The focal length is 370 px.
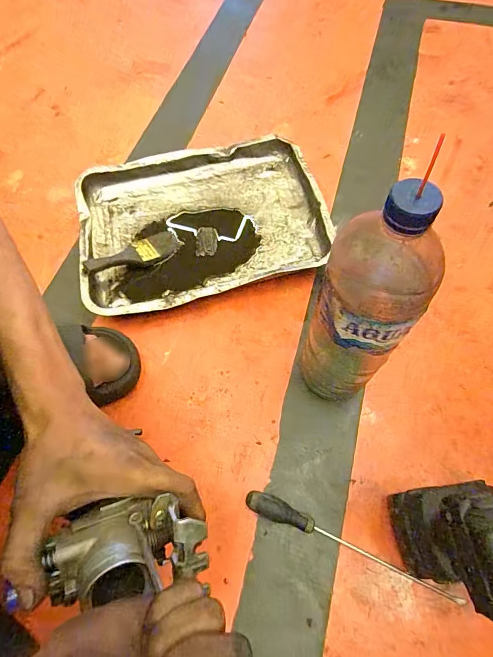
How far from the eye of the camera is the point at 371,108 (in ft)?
2.541

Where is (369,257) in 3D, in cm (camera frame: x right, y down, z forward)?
(8.5, -4.9, 25.5)

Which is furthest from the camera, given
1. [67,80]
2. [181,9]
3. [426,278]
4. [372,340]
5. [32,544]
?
[181,9]

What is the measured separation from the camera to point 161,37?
0.893 m

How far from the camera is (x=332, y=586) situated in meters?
0.400

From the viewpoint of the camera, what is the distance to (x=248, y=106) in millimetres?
783

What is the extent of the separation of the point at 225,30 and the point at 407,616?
1348mm

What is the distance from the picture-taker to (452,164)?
2.211 ft

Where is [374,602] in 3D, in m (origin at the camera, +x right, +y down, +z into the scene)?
(0.136, 0.291, 0.394)

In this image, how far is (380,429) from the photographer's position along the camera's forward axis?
1.553ft

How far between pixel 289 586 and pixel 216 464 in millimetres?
152

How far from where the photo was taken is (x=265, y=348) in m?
0.530

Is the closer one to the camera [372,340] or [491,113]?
[372,340]

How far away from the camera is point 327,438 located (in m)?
0.471

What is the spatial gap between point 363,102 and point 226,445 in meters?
0.760

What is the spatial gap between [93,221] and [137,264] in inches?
5.00

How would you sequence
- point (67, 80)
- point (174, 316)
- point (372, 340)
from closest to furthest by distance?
point (372, 340)
point (174, 316)
point (67, 80)

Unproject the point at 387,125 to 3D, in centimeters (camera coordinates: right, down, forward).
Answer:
(28.4, -40.7, 74.6)

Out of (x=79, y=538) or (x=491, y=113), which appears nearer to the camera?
(x=79, y=538)

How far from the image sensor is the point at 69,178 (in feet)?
2.332

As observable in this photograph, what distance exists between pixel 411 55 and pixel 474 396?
2.512 ft

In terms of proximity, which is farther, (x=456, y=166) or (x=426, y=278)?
(x=456, y=166)

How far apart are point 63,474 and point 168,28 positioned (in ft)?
3.477
